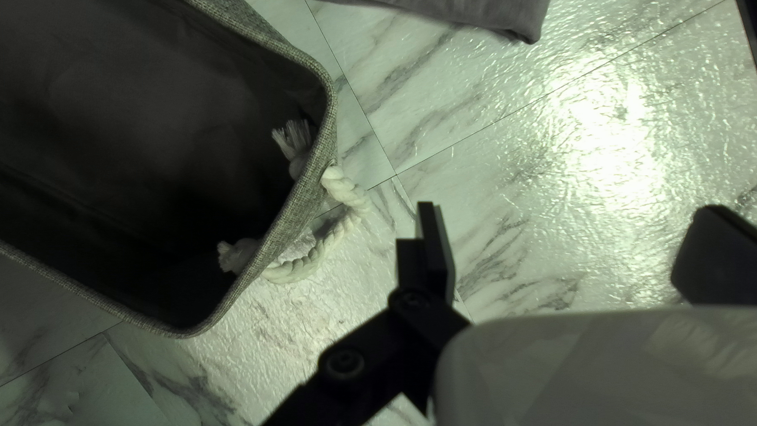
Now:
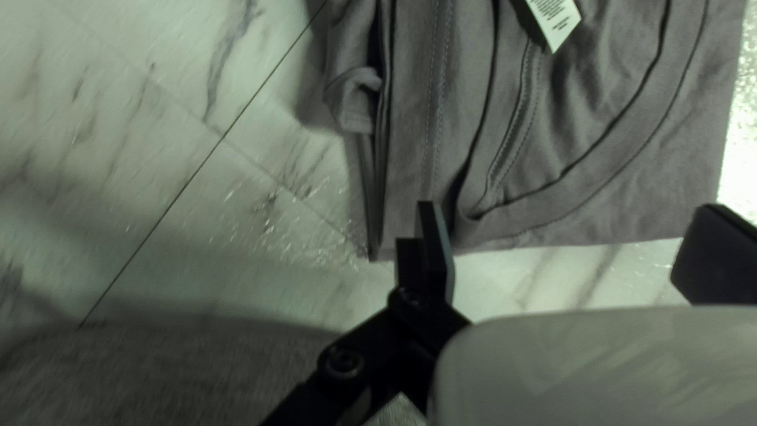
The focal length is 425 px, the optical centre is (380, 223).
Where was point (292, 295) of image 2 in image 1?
out of view
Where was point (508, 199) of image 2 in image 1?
out of view
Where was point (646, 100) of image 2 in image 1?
out of view
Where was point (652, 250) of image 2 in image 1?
[484, 43]
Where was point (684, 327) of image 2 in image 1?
on the gripper
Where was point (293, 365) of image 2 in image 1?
out of view
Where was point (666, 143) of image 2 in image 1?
out of view
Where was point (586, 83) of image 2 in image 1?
out of view
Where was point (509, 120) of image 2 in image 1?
out of view
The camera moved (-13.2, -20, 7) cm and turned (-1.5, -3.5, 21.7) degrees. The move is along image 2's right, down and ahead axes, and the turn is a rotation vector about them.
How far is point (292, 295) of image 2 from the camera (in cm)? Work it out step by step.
Same point in image 1: out of view, so can't triangulate
Depth ≈ 26.0 cm
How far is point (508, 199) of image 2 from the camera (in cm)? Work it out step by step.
Same point in image 1: out of view, so can't triangulate
Depth ≈ 23.3 cm
